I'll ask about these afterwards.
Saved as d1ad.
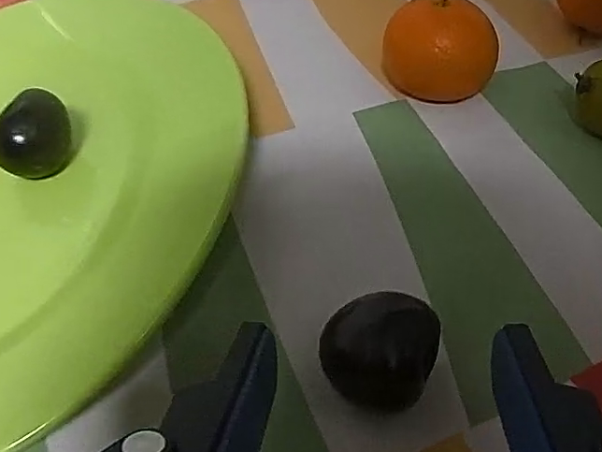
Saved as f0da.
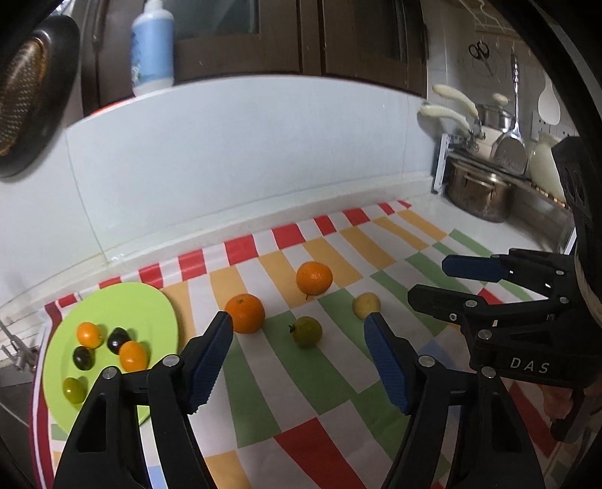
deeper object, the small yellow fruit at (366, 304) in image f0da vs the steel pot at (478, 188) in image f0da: the steel pot
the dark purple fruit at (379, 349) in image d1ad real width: 2.6 cm
